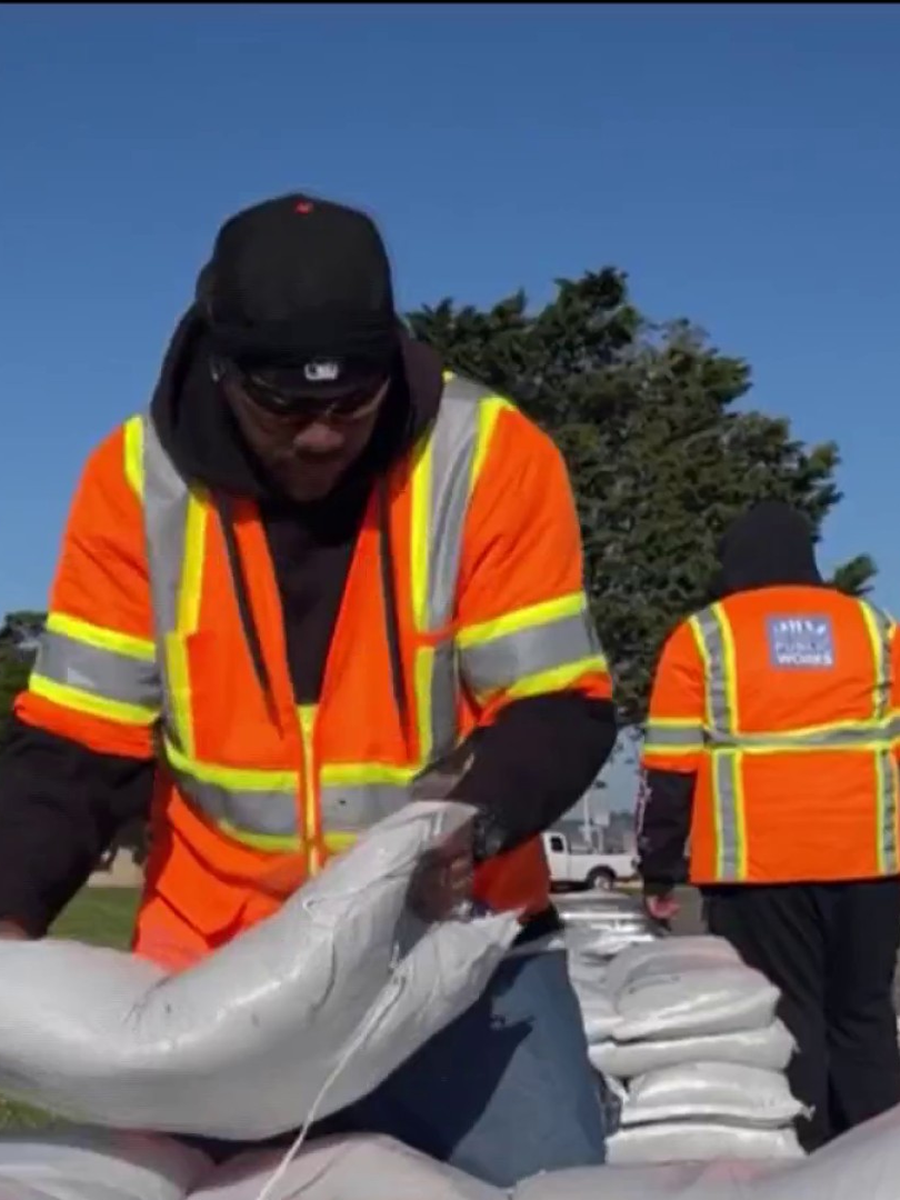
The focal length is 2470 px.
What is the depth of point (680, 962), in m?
4.87
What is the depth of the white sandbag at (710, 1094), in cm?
434.8
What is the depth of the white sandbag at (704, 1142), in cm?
416.8
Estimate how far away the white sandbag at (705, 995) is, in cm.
454.3
